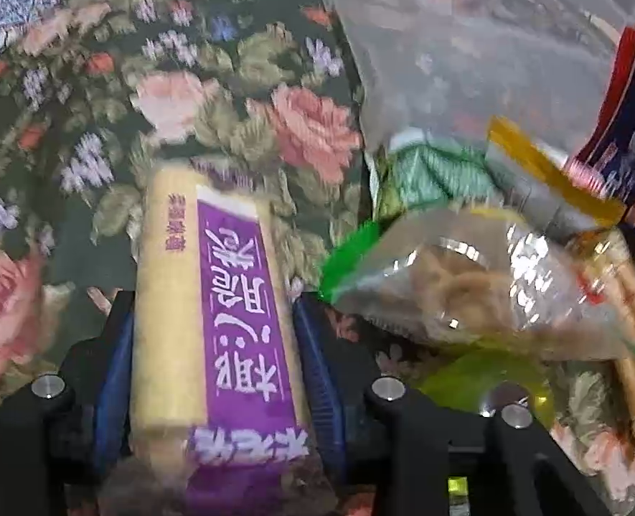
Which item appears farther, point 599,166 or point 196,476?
point 599,166

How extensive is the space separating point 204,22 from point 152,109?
8.6 centimetres

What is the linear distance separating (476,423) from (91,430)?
2.82 inches

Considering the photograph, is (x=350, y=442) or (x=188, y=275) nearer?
(x=350, y=442)

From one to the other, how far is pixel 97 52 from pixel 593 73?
257mm

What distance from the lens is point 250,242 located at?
0.412 feet

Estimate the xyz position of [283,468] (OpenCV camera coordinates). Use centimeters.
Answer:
(-0.5, 4.2, 8.1)

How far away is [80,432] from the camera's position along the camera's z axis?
0.218ft

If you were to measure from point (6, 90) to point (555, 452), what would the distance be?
348 mm

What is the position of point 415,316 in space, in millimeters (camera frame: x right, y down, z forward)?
(27, 16, 120)

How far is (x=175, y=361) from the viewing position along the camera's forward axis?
3.38 inches

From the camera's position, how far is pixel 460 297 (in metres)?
0.117

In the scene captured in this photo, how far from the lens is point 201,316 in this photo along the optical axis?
9.7cm

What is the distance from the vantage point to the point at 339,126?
0.698ft

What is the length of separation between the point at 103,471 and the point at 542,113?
0.731 ft

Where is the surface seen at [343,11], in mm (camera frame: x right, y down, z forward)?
(21, -143, 232)

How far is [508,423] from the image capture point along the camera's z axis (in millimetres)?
76

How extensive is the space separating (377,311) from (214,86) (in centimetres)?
14.2

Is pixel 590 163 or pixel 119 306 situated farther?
pixel 590 163

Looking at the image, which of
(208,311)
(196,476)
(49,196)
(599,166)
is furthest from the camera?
(599,166)

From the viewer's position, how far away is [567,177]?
0.148m

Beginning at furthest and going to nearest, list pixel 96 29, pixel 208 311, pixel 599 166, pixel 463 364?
1. pixel 96 29
2. pixel 599 166
3. pixel 463 364
4. pixel 208 311

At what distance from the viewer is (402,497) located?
0.197 ft
